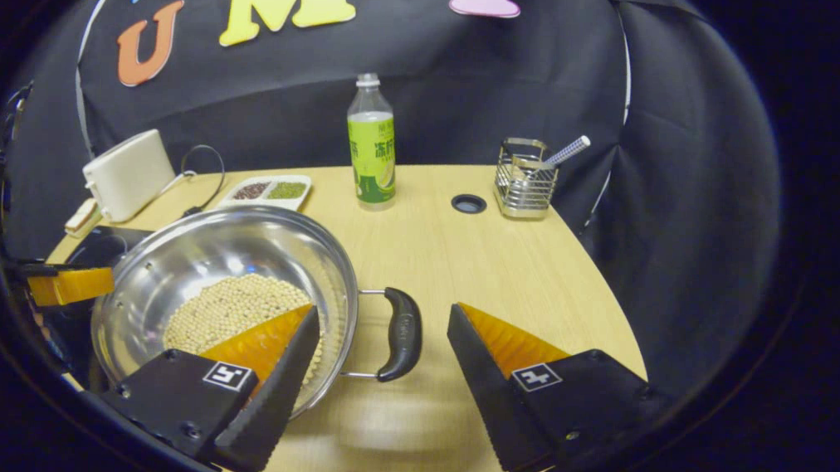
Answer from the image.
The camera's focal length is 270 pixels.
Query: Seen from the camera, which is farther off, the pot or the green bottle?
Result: Between the pot and the green bottle, the object deeper in the scene is the green bottle.
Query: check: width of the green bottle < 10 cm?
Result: yep
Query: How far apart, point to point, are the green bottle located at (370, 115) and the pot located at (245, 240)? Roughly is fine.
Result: Measured in 3D, the distance from the green bottle located at (370, 115) to the pot located at (245, 240) is 23 cm.
